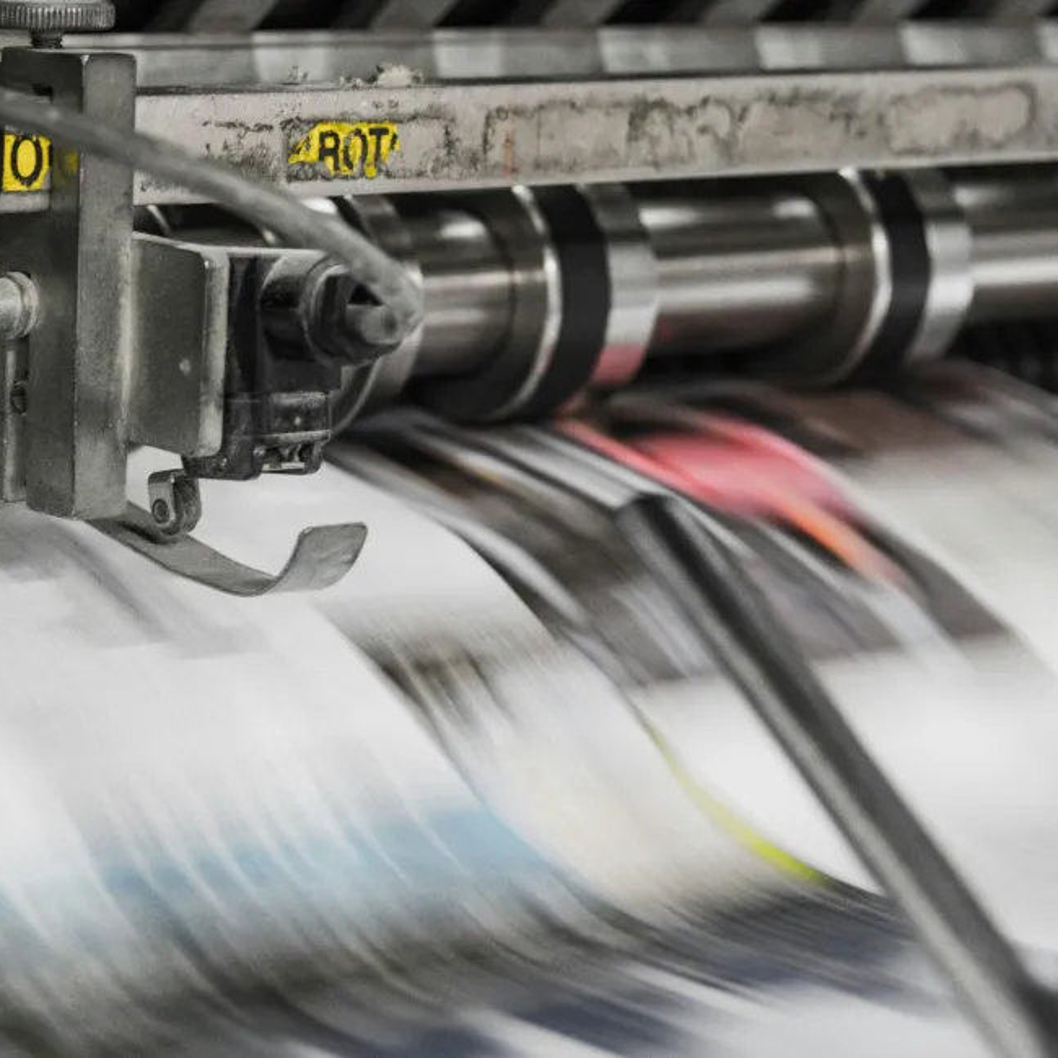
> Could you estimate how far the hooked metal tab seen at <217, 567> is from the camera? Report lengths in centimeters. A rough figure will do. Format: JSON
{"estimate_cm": 110}
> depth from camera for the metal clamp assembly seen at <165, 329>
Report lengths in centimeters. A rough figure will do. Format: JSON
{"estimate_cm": 108}
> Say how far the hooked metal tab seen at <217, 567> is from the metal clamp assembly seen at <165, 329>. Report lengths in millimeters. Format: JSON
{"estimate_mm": 69}
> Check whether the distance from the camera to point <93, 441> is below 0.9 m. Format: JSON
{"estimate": false}
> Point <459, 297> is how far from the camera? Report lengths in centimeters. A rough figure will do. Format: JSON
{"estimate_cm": 127}
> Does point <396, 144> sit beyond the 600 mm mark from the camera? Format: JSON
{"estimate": true}
